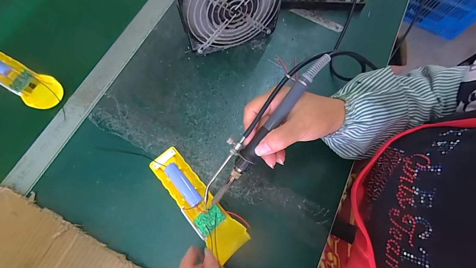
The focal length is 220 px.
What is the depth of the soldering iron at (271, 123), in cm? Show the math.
Opposite edges: (328, 53), (210, 206)
Actual size across the line of sight ≈ 20.8 cm
Apparent size = √((328 - 210)² + (206 - 53)²) = 193 px
Distance from the camera = focal length · actual size / apparent size = 220 · 20.8 / 193 = 23.7 cm
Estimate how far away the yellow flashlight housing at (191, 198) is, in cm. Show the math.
Opposite edges: (161, 154), (236, 251)
Actual size across the line of sight ≈ 16.2 cm
Apparent size = √((236 - 161)² + (251 - 154)²) = 123 px
Distance from the camera = focal length · actual size / apparent size = 220 · 16.2 / 123 = 29.0 cm
